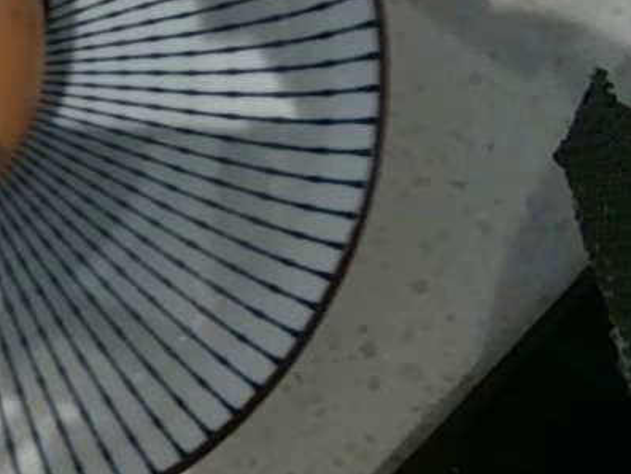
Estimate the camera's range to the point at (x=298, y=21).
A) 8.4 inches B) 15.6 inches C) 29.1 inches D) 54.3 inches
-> A)
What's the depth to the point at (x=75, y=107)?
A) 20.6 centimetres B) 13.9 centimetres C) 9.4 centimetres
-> A)
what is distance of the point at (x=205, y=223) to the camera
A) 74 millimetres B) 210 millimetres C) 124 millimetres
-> B)
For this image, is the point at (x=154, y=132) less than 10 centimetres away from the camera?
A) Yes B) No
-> B)
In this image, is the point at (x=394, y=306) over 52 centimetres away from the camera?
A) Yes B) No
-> B)
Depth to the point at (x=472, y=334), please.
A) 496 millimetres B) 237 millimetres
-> B)
